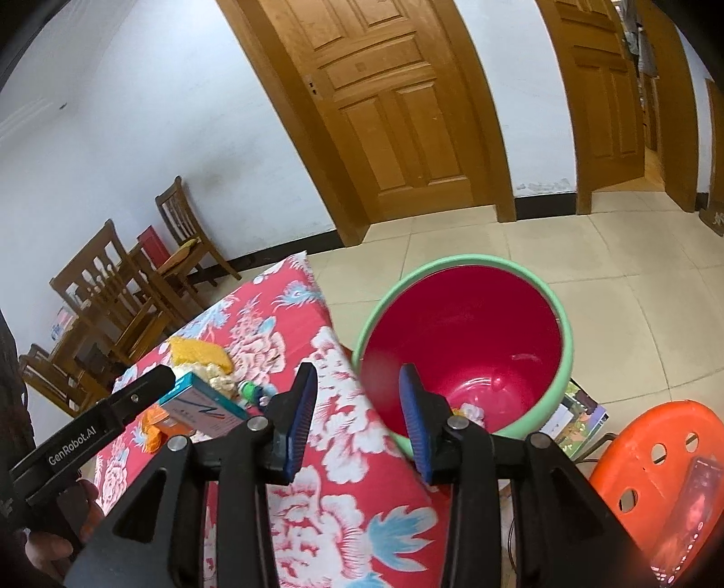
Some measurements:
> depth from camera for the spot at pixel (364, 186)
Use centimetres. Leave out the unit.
155.5
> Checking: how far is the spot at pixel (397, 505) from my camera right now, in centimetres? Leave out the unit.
15.5
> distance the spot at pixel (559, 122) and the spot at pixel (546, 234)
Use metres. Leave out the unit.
0.536
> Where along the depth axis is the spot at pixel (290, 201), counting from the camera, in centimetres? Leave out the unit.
153.2
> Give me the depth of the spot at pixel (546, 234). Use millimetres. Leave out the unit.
1047
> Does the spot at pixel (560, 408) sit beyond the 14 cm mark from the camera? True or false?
True
